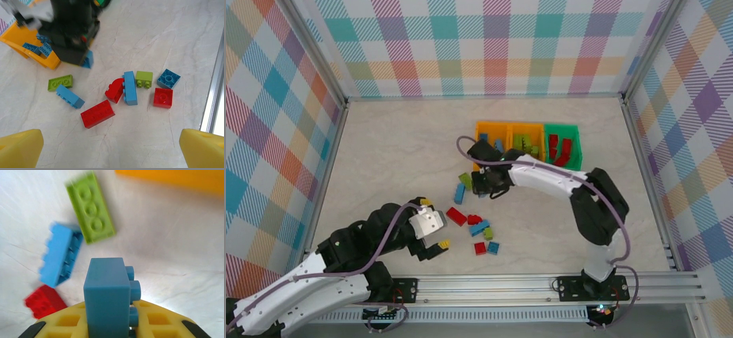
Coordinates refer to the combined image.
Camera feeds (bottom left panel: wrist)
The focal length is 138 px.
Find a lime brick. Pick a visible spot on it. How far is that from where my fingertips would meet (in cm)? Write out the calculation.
Where the fingertips would meet: pixel (112, 306), depth ~ 9.3 cm
Lime brick: pixel (90, 208), depth ~ 13.4 cm
Forward = object depth - fingertip depth = 13.4 - 9.3 = 4.1 cm
Right of the fingertips ~ -2.1 cm
Down from the fingertips ~ -8.0 cm
Total distance = sqrt(forward**2 + right**2 + down**2) = sqrt(4.1**2 + (-2.1)**2 + (-8.0)**2) = 9.2 cm
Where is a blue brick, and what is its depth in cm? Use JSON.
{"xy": [106, 292], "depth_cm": 5.7}
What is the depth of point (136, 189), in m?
0.132
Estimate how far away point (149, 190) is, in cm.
12.9
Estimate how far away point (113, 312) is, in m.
0.060
